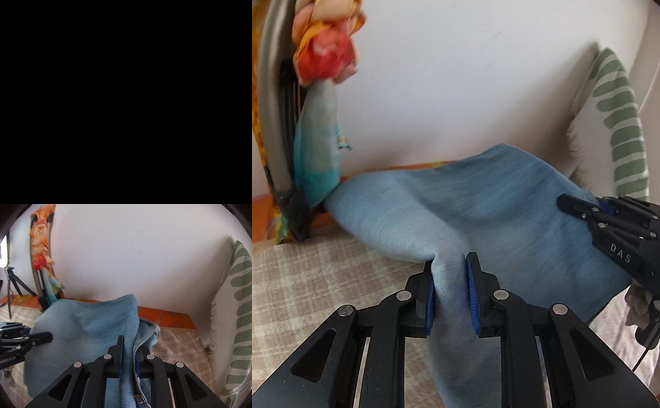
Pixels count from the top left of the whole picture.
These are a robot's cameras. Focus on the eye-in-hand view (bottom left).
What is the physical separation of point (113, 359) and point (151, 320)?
0.24 meters

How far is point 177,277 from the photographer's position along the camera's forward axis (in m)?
0.25

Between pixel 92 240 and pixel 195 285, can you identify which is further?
pixel 195 285

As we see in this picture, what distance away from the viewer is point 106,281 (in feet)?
0.89

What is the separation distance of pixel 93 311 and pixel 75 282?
16.1 cm

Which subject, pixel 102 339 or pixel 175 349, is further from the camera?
pixel 175 349

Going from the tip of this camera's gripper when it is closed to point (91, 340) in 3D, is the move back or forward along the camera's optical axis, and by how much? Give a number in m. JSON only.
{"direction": "forward", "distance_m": 0.022}

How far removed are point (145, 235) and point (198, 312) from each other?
1.222 feet

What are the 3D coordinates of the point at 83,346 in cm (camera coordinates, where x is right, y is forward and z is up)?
(-7.2, 14.5, -5.6)

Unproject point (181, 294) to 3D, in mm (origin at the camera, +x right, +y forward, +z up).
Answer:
(189, 296, 65)

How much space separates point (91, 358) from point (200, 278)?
14.71 inches

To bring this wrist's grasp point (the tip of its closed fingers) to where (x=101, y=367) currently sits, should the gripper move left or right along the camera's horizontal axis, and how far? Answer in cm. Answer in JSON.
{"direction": "left", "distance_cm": 2.1}

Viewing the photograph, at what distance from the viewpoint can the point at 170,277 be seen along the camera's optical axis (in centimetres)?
25.7

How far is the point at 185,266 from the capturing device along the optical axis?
224 mm

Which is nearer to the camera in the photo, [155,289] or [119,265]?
[119,265]

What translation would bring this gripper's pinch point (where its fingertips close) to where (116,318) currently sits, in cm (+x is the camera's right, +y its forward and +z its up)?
(-1.7, 3.0, 2.7)

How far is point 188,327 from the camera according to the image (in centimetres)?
30.4

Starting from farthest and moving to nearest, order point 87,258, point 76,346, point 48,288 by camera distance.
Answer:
1. point 87,258
2. point 48,288
3. point 76,346

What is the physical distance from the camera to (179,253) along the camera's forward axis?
20.1cm

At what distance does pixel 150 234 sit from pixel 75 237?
19.4cm

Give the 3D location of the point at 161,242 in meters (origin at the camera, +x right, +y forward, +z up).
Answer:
(0.087, 0.187, 0.178)

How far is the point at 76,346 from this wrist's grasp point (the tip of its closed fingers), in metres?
0.09

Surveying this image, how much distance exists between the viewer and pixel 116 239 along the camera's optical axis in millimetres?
187

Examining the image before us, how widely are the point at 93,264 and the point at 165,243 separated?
20.0 centimetres

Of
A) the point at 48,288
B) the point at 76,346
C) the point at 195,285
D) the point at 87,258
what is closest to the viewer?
the point at 76,346

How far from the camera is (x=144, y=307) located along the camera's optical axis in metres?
0.34

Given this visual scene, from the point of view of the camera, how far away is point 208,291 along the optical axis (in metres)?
0.27
